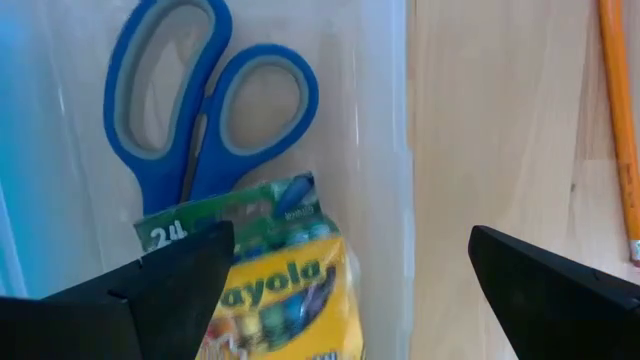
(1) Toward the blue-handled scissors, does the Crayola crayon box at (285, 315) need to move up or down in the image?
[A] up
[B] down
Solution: A
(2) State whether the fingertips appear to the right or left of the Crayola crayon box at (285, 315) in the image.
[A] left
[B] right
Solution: B
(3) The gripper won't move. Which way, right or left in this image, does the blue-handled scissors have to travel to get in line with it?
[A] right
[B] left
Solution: A
